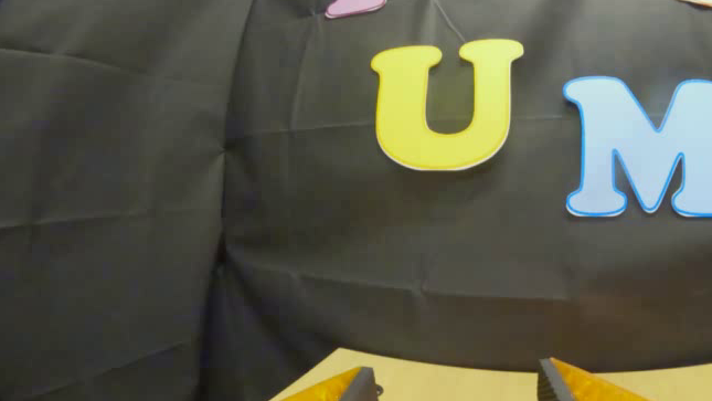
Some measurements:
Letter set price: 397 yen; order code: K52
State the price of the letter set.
397 yen
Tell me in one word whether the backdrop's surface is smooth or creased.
Creased
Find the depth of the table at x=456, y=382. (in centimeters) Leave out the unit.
59.2
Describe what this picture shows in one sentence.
Colourful cut-out letters, including a yellow U and a blue M, are fixed to a black backdrop above a pale surface, with a gripper's orange and dark tips at the bottom edge.
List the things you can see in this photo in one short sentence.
There is a yellow letter U, a light blue letter M, part of a purple shape, a black backdrop, a pale wood-coloured surface and two orange and dark gripper tips.
